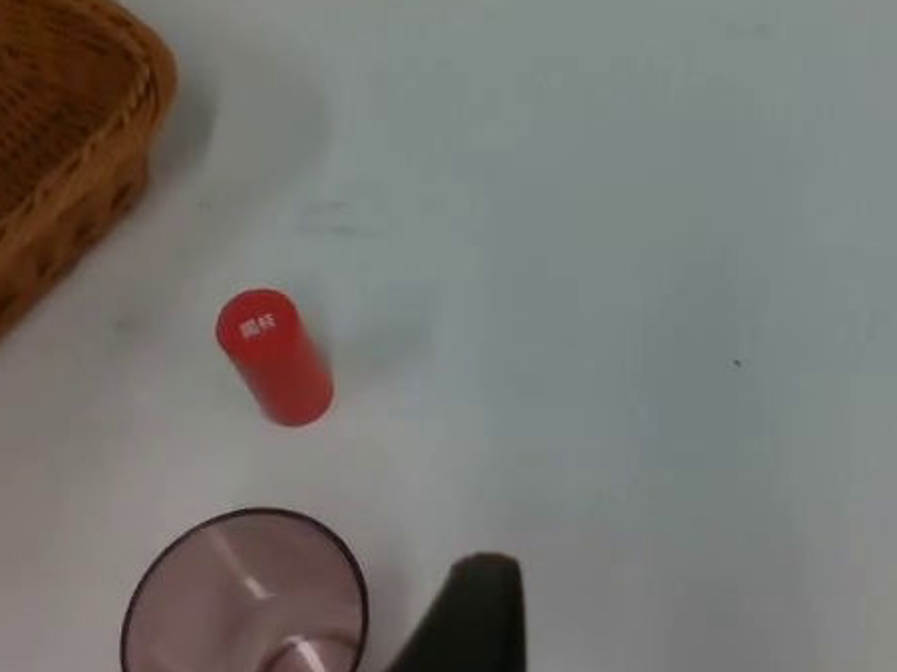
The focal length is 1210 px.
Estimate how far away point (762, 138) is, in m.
0.545
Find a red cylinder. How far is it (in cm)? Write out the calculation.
Location: (271, 354)
Edge pixels: (243, 376), (311, 338)
Span in pixels = sqrt((311 - 243)**2 + (376 - 338)**2) = 78 px
Physical span ~ 2.7 cm
Depth = focal length * physical span / span in pixels = 1210 * 2.7 / 78 = 41.9 cm
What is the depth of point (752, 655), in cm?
43.2
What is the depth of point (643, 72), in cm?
56.6
